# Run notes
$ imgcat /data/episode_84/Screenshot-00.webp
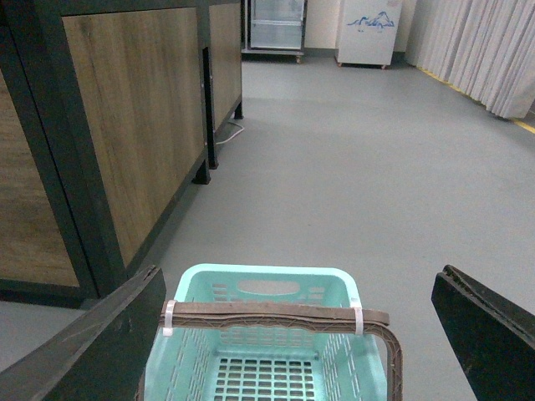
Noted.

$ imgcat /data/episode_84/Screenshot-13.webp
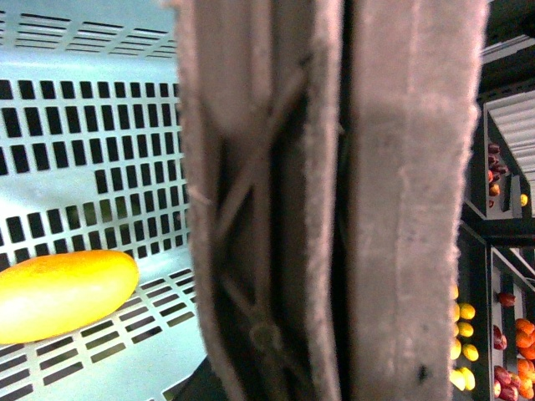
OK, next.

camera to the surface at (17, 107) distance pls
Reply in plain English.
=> Seen from the camera, the surface at (17, 107) lies at a depth of 231 millimeters.
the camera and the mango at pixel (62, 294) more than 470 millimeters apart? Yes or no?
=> no
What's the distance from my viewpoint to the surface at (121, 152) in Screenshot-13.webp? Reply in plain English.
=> From the lens, the surface at (121, 152) in Screenshot-13.webp is about 286 millimeters away.
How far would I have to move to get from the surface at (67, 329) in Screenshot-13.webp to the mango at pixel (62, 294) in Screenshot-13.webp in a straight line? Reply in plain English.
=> Between the surface at (67, 329) in Screenshot-13.webp and the mango at pixel (62, 294) in Screenshot-13.webp, the distance is 29 millimeters.
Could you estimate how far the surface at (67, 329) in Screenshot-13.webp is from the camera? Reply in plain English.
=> Along the camera's viewing axis, the surface at (67, 329) in Screenshot-13.webp is 238 millimeters out.
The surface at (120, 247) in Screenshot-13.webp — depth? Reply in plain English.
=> The surface at (120, 247) in Screenshot-13.webp sits 299 millimeters from the camera.
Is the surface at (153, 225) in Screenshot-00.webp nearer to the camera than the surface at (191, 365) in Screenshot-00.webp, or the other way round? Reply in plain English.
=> Of the surface at (191, 365) in Screenshot-00.webp and the surface at (153, 225) in Screenshot-00.webp, nearest the camera position is the surface at (191, 365) in Screenshot-00.webp.
